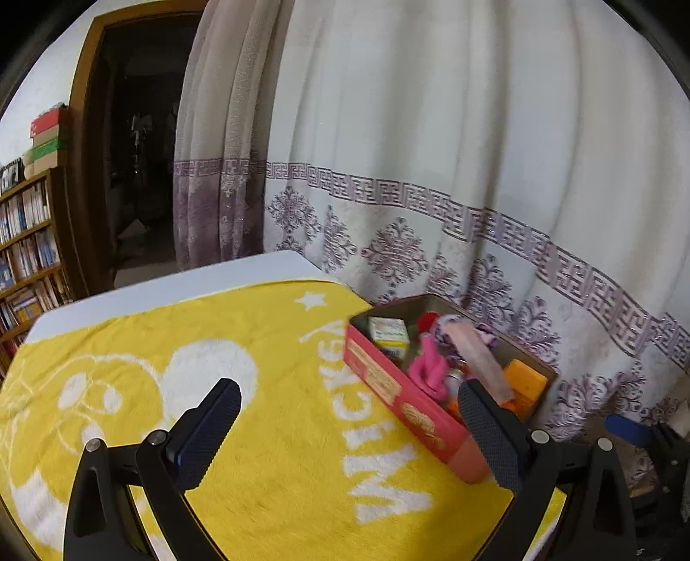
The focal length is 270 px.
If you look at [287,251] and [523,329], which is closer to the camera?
[523,329]

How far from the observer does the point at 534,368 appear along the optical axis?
28.3 cm

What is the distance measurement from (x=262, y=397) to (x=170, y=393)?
0.400 ft

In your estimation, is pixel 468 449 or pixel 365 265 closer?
pixel 468 449

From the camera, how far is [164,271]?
6.071 ft

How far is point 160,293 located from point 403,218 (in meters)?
0.52

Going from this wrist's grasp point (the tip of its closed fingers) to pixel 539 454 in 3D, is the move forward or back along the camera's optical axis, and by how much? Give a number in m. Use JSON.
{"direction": "back", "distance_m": 0.077}

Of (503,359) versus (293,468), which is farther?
(503,359)

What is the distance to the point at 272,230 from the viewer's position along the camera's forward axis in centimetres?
77.5

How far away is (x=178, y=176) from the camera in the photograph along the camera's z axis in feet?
2.01

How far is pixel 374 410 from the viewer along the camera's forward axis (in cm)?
27.9

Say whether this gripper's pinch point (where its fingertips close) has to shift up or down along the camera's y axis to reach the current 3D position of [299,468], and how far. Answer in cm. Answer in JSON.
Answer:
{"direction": "down", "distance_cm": 11.9}

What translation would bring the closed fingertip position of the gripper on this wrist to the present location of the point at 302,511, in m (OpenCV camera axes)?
(-0.039, 0.141, 0.041)

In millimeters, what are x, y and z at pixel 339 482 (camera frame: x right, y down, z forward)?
(-9, 162, 201)

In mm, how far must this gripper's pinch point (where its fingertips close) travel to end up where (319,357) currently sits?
226

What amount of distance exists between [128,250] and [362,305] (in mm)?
2931

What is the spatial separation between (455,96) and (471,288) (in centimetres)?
32.9

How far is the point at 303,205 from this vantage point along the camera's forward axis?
0.72 metres

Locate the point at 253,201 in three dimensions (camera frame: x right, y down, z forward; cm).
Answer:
(-28.7, -30.7, 72.0)

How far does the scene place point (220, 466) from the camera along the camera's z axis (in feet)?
0.64

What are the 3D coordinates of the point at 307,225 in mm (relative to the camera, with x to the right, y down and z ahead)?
(-102, -193, 632)

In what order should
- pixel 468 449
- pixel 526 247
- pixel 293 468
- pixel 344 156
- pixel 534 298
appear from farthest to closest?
pixel 344 156, pixel 526 247, pixel 534 298, pixel 293 468, pixel 468 449

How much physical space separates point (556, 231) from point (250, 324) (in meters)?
0.45

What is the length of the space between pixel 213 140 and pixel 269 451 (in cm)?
75.0

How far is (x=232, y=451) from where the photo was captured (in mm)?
214

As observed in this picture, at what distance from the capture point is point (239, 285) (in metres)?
0.51

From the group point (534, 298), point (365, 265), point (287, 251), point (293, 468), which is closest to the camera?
point (293, 468)
